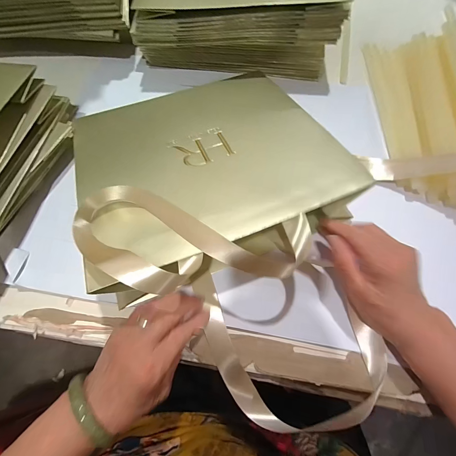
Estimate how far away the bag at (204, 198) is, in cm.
33.3
